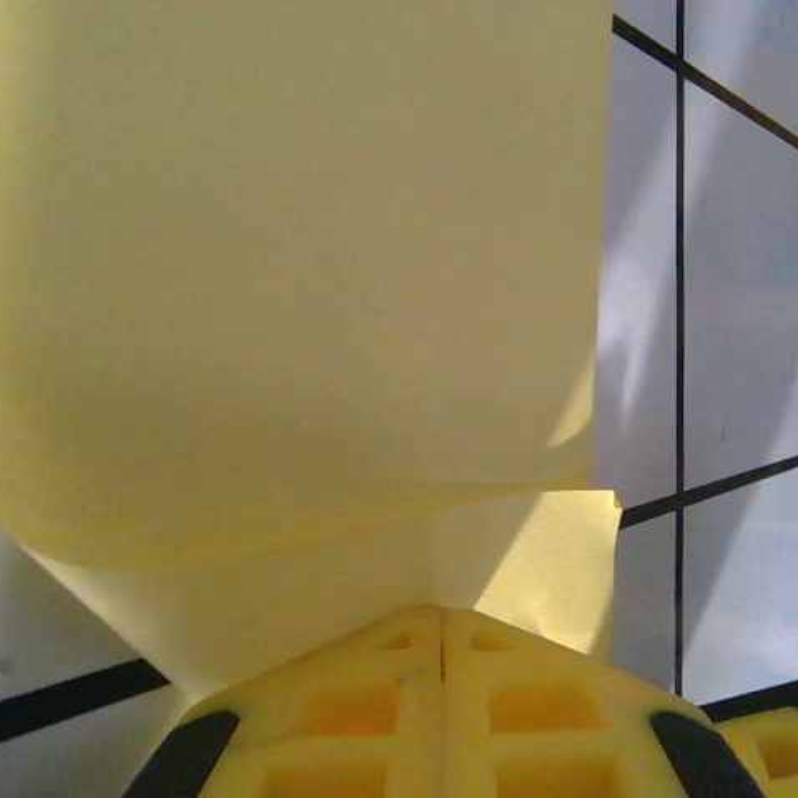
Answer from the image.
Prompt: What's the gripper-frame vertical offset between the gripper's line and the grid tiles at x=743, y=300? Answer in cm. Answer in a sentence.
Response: Go 1.9cm up.

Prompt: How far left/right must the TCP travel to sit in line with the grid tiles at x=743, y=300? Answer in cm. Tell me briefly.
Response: Best guess: 8.4cm to the right.

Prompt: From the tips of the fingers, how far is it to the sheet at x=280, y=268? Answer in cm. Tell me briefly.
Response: 5.6cm, roughly.

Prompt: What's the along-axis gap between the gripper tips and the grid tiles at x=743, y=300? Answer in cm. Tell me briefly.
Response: Estimated 10.3cm.

